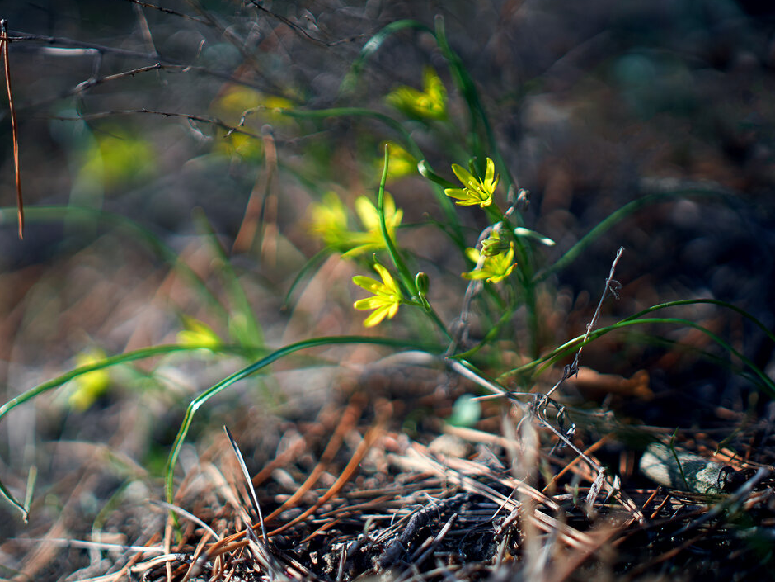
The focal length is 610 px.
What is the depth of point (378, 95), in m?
0.247
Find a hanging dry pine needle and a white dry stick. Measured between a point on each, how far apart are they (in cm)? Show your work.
Hanging dry pine needle: pixel (13, 130), depth ≈ 17.5 cm
White dry stick: pixel (592, 323), depth ≈ 15.1 cm
Gap in the image plane ≈ 16.4 cm
Depth gap = 17.5 − 15.1 = 2.4 cm
Straight-line distance = √(gap in the image plane² + depth gap²) = √(16.4² + 2.4²) = 16.6 cm
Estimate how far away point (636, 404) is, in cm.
19.3
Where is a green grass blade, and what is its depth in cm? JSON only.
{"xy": [259, 368], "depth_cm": 16.3}
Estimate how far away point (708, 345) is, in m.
0.204
